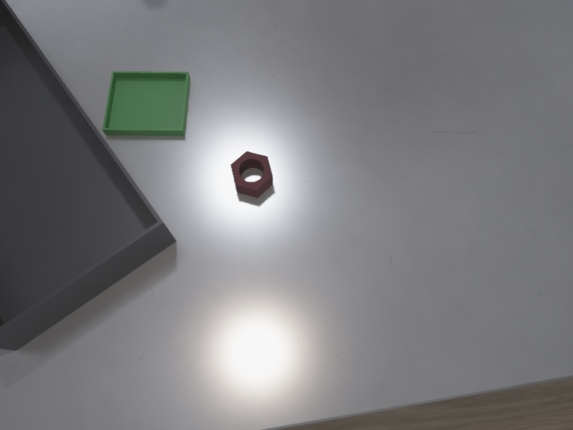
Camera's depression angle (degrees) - 69 deg
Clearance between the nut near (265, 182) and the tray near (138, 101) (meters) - 0.07 metres
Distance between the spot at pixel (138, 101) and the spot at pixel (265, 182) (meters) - 0.18 metres
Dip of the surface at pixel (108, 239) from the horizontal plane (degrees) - 0 deg
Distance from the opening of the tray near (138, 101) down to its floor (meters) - 0.01 metres
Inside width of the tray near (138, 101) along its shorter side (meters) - 0.07 metres
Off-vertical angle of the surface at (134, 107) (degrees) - 90 deg
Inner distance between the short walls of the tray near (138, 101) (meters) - 0.08 metres
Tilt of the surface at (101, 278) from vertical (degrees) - 0 deg
